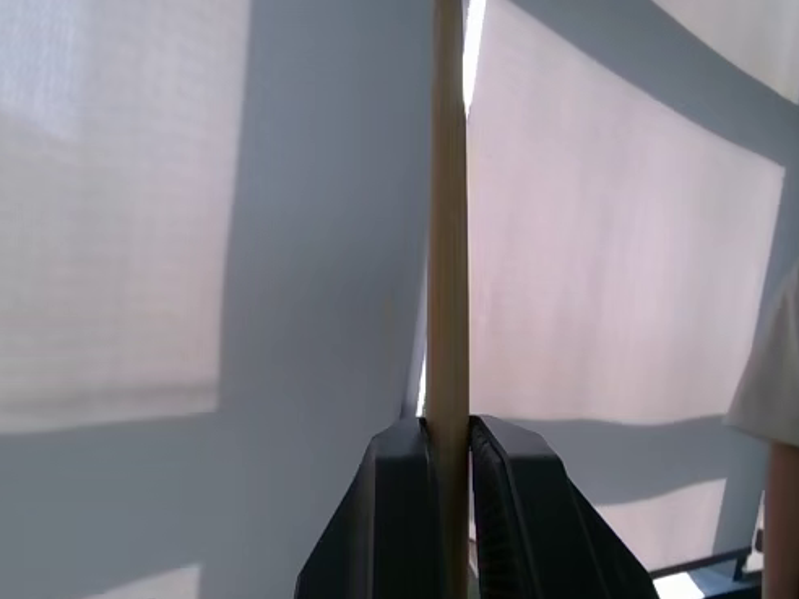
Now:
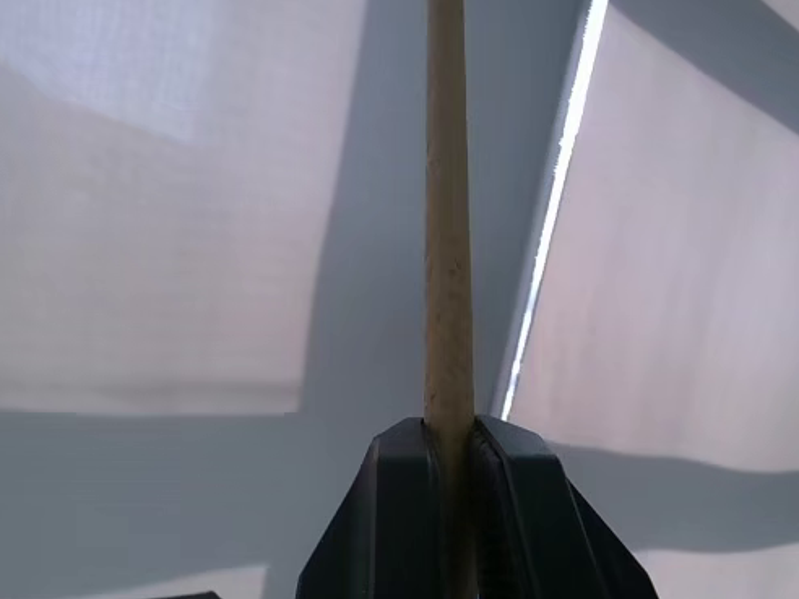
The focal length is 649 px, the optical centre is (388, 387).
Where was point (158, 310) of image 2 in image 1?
[61, 320]
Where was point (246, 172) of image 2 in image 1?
[141, 171]
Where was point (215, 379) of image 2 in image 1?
[129, 384]
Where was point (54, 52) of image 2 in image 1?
out of view
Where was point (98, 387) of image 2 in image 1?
[4, 404]
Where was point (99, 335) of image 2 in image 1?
[0, 350]
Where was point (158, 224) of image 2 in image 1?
[53, 230]
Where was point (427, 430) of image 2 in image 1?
on the gripper
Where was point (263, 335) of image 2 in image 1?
[175, 336]
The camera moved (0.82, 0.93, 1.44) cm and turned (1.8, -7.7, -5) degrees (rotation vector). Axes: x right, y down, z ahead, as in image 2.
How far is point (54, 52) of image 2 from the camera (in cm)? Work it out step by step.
In image 1: out of view, so can't triangulate
Depth ≈ 63.5 cm
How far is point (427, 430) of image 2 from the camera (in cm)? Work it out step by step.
In image 1: it moves with the camera, so can't triangulate
Depth ≈ 9.1 cm
